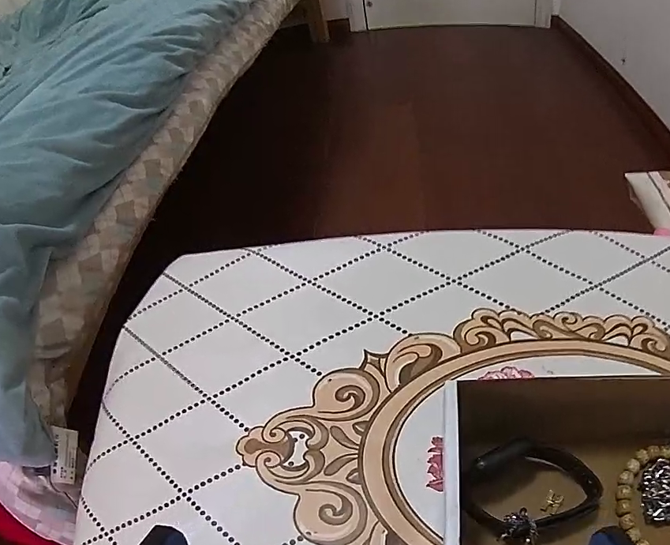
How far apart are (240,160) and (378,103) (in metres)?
0.48

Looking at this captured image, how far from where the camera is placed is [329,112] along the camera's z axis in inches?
59.99

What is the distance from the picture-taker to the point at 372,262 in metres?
0.37

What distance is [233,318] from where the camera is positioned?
0.35 meters

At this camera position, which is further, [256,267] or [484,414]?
[256,267]

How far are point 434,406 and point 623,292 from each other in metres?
0.17

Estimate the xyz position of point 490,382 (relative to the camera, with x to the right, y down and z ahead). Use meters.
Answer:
(0.070, 0.048, 0.205)

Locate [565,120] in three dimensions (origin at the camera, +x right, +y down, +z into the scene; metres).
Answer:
(0.684, -0.507, 1.336)

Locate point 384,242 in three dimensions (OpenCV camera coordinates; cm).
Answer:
(3.9, -2.4, 38.1)

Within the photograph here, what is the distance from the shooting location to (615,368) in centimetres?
27.0

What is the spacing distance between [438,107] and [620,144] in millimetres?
564

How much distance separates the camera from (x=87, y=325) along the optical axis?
466 millimetres

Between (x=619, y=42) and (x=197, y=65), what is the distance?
1.41m

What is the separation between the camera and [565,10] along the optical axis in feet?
5.93

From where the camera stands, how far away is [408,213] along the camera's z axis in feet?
3.62

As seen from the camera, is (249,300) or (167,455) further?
(249,300)

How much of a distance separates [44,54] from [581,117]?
5.112 ft

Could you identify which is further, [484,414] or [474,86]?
[474,86]

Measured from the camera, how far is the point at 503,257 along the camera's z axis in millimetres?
351

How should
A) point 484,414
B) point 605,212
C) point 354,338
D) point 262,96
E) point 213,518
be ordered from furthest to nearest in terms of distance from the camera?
point 262,96
point 605,212
point 354,338
point 213,518
point 484,414

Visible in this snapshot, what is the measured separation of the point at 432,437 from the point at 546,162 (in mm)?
1122

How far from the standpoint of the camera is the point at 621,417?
0.21 m

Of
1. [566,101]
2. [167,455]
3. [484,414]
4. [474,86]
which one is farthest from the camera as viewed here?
[474,86]
